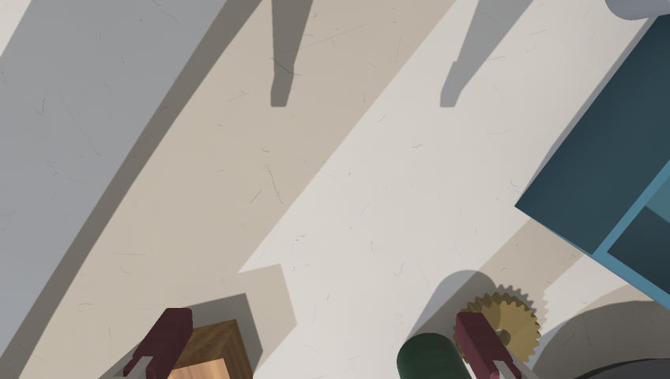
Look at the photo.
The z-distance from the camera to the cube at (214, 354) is 20.3 centimeters.
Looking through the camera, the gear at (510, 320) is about 22.9 centimeters away.
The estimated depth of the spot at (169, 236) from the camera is 22.0 centimeters.
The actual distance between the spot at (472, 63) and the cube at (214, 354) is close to 17.6 centimeters.
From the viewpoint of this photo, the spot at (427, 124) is 21.3 centimeters away.
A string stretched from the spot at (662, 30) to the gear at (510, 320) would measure 15.0 centimeters.
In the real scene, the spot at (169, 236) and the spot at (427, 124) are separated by 13.5 centimeters, point to point.
